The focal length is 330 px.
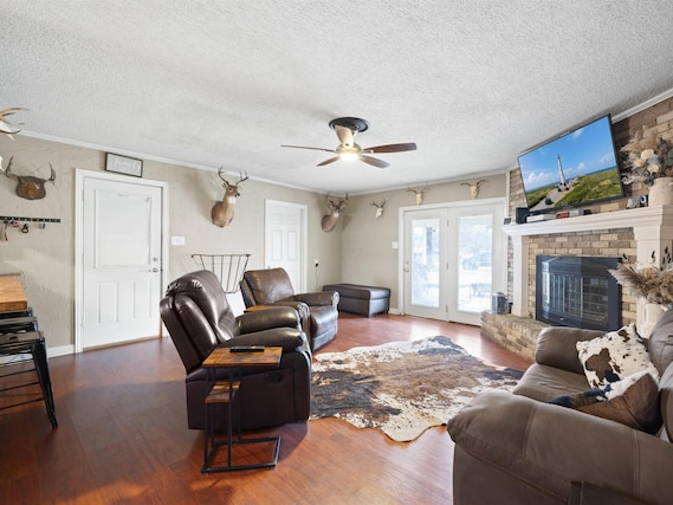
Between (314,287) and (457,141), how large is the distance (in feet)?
12.8

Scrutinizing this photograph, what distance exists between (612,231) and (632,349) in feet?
5.48

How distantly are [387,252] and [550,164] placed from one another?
129 inches

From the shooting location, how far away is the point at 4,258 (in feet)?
11.3

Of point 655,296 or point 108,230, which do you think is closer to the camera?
point 655,296

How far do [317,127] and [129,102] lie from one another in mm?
1558

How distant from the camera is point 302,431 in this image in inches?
84.9

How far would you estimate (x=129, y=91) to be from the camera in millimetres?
2570

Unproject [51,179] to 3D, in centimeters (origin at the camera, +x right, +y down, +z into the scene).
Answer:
(-304, -79, 365)

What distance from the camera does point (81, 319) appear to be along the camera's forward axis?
3868 mm

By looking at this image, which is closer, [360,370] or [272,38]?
[272,38]

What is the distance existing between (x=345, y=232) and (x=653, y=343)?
549cm

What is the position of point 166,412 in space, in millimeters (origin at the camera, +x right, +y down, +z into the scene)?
(-1233, 1163, 2442)

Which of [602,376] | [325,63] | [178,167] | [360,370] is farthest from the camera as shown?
[178,167]

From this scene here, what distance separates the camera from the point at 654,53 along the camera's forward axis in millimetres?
1879

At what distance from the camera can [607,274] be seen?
2883 millimetres

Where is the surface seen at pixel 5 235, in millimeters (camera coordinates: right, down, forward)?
(-3311, -167, 3447)

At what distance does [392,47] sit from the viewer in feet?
6.27

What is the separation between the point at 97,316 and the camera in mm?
3992

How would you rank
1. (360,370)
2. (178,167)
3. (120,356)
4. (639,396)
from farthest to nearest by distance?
1. (178,167)
2. (120,356)
3. (360,370)
4. (639,396)

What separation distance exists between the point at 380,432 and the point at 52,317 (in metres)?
3.74

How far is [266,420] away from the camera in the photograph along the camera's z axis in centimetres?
212

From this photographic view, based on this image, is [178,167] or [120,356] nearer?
[120,356]
